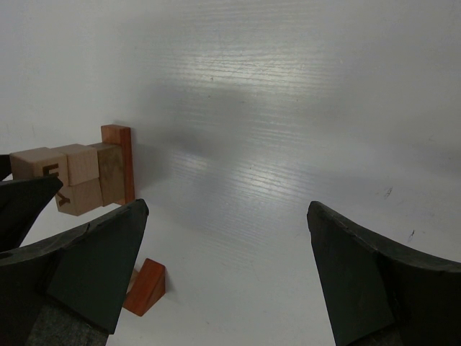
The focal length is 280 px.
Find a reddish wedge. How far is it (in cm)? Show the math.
Position in the image: (146, 286)
Edge pixels: (134, 281), (161, 296)
Size in the image = √((161 − 134)² + (296 − 281)²) = 31 px
True size ≈ 3.6 cm
Distance = focal length × true size ÷ size in the image = 280 × 3.6 ÷ 31 = 32.5 cm
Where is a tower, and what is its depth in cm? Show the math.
Position in the image: (79, 176)
Edge pixels: (69, 145), (86, 211)
Size in the image = √((86 − 69)² + (211 − 145)²) = 68 px
True size ≈ 6.5 cm
Distance = focal length × true size ÷ size in the image = 280 × 6.5 ÷ 68 = 26.8 cm
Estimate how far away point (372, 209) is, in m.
0.215
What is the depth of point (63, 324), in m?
0.080
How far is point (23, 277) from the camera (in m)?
0.065
